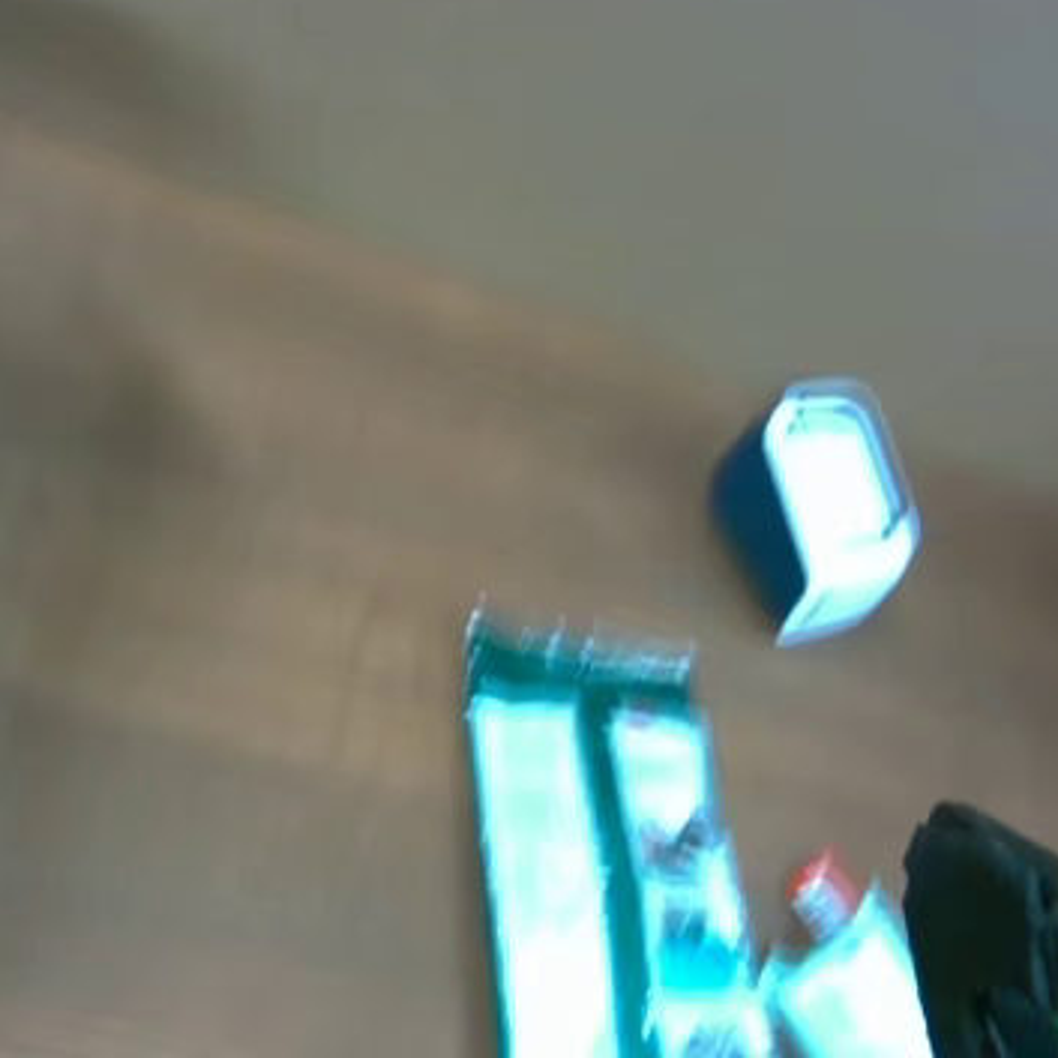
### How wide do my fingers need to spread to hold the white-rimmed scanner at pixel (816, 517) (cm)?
10.9 centimetres

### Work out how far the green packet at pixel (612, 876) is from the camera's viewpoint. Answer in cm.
43.2 centimetres

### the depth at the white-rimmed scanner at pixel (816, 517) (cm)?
55.3 centimetres

